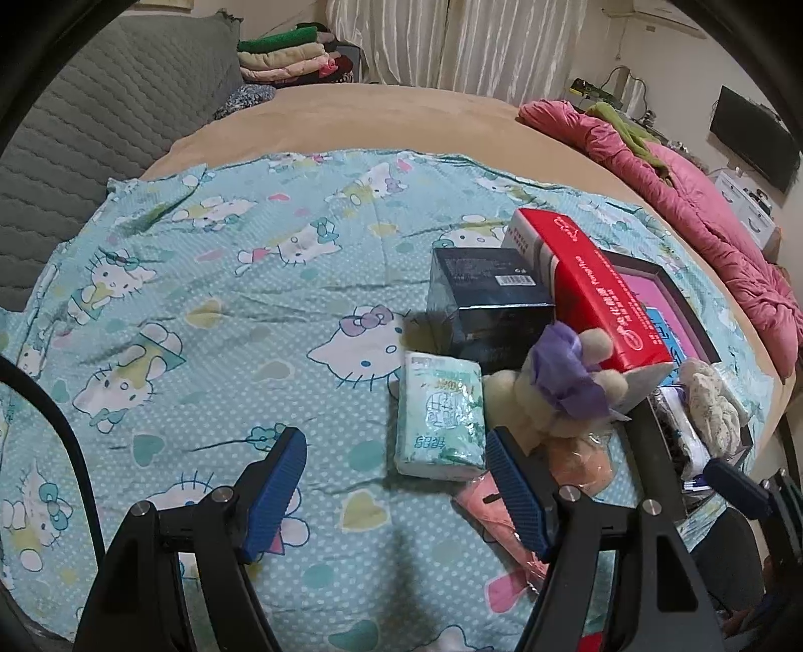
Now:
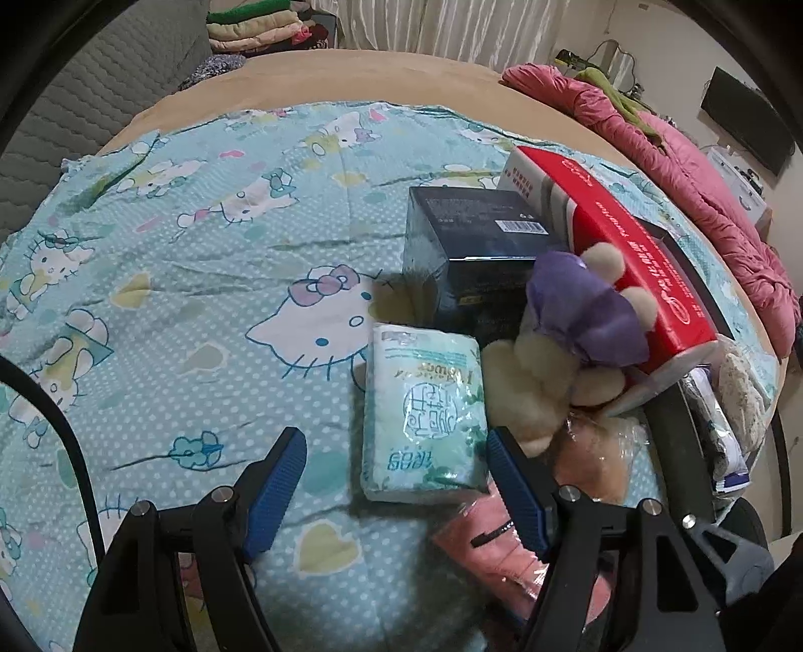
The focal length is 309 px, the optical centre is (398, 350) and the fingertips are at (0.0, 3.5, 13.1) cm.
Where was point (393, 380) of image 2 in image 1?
[419, 390]
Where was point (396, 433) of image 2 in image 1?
[420, 424]
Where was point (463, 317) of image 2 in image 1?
[471, 346]
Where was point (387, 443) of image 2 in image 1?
[414, 430]
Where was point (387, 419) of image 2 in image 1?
[414, 414]
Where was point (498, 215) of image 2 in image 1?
[498, 271]
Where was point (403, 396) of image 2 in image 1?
[426, 399]
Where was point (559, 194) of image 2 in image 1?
[546, 252]
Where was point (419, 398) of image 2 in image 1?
[437, 402]
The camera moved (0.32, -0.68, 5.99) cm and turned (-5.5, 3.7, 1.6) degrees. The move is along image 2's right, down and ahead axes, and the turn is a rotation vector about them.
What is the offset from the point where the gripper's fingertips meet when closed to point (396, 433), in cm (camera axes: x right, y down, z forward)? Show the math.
Match in image 1: (420, 424)
Lens distortion: small
With the camera's turn undone = (420, 424) rotated by (5.5, -3.7, -1.6) degrees = (401, 393)
Disparity in y = 393 - 433 = -40 px
Pixels from centre = 393 - 350 = 43 px
Depth = (focal length * move down - pixels from centre * move ahead) / disparity = (309 * (-0.68) - 43 * 5.99) / (-40) = (-210.12 - 257.57) / (-40) = -467.69 / (-40) = 11.7 cm
Right of the camera = (x - centre x) * depth / focal length = (396 - 398) * 11.7 / 309 = -0.1 cm
Down from the camera = (y - centre y) * depth / focal length = (433 - 350) * 11.7 / 309 = 3.1 cm
Offset = (right, down, depth) - fingertips = (-0.1, 3.1, 11.7) - (0.0, 3.5, 13.1) = (-0.1, -0.4, -1.4) cm
Between the fingers? yes
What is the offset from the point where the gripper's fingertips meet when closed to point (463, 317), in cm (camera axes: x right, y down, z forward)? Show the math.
Match in image 1: (471, 346)
Lens distortion: small
With the camera's turn undone = (471, 346) rotated by (5.5, -3.7, -1.6) degrees = (450, 315)
Disparity in x = 450 - 463 = -13 px
Pixels from centre = 450 - 398 = 52 px
Depth = (focal length * move right - pixels from centre * move ahead) / disparity = (309 * 0.32 - 52 * 5.99) / (-13) = (98.88 - 311.48) / (-13) = -212.6 / (-13) = 16.4 cm
Right of the camera = (x - centre x) * depth / focal length = (463 - 398) * 16.4 / 309 = 3.4 cm
Down from the camera = (y - centre y) * depth / focal length = (317 - 350) * 16.4 / 309 = -1.8 cm
Offset = (right, down, depth) - fingertips = (3.4, -1.8, 16.4) - (0.0, 3.5, 13.1) = (3.4, -5.3, 3.3) cm
Between the fingers? no
